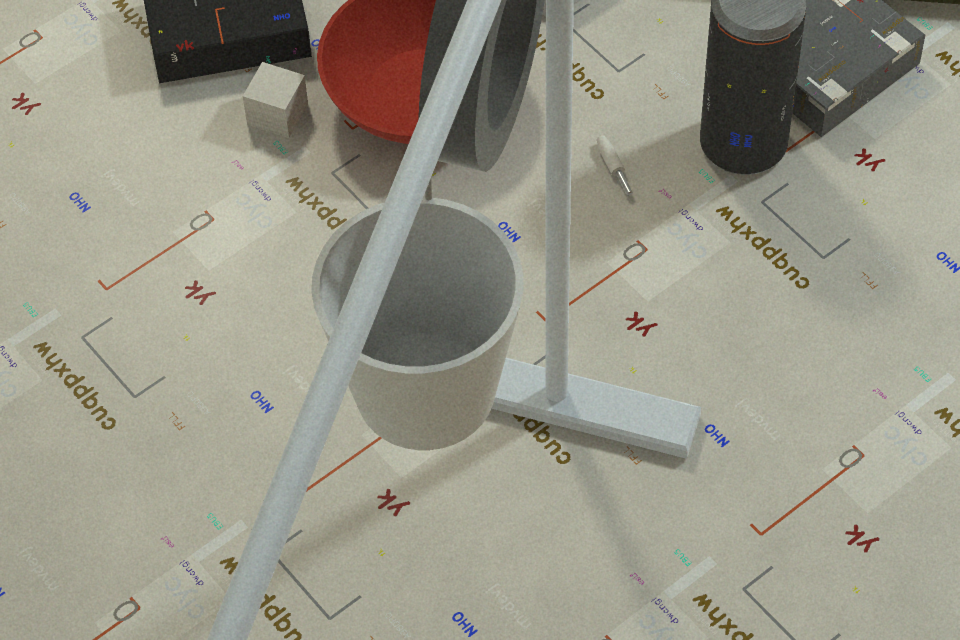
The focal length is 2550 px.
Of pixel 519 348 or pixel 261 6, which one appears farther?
pixel 261 6

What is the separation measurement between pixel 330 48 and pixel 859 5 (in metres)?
0.323

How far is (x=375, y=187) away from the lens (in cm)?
152.7

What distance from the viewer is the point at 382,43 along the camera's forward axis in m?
1.573

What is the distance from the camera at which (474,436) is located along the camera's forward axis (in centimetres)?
143.1

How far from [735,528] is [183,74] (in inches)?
17.78

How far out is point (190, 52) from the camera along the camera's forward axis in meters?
1.554

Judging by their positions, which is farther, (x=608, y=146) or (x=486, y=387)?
(x=608, y=146)

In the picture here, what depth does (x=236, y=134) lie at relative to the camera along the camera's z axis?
1.550 metres

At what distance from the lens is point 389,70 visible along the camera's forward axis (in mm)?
1570

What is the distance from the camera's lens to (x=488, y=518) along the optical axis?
4.602ft

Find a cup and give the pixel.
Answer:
(428, 322)

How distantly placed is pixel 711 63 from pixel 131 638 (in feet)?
1.506

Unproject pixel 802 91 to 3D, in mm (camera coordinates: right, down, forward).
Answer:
(193, -136, 1525)

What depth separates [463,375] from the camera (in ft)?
3.119

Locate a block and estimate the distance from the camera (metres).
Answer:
(275, 99), 1.529 metres

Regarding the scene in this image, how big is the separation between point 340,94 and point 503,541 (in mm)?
309

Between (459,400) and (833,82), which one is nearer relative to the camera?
(459,400)

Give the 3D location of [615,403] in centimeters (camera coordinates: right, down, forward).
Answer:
(7.6, 4.7, 142.7)
